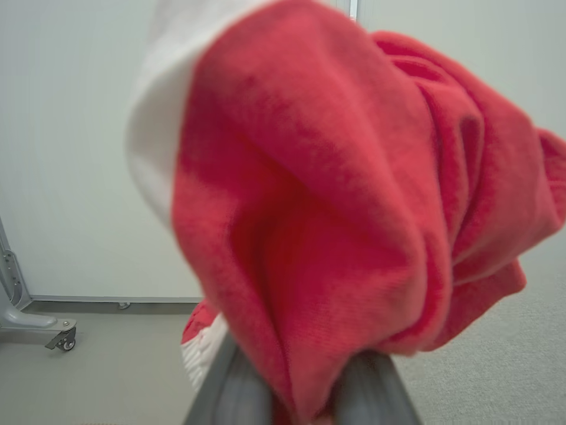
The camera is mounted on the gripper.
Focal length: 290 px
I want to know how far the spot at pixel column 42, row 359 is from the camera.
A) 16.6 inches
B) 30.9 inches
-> B)
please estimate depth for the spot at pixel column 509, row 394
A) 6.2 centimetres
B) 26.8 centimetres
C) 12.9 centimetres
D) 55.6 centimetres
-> B)
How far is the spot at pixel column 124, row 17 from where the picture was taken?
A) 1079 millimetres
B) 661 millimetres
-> B)
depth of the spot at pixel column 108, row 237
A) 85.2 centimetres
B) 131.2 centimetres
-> A)
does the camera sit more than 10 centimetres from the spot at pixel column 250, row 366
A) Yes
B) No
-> B)
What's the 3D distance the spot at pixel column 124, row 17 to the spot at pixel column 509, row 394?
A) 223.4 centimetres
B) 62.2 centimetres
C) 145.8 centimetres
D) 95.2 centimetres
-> D)
